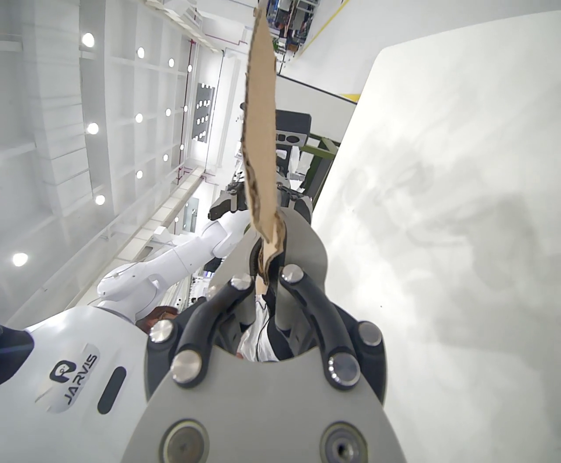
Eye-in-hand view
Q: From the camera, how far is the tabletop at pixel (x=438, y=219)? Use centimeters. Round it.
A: Approximately 26 cm.
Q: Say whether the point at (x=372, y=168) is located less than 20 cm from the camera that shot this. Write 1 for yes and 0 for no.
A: 0
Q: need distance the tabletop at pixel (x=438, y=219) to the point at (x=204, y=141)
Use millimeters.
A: Approximately 7826 mm.
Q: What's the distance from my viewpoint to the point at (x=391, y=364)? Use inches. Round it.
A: Approximately 11 in.
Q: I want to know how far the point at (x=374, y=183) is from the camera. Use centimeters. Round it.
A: Approximately 42 cm.
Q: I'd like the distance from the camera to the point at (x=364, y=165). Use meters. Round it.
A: Approximately 0.46 m.
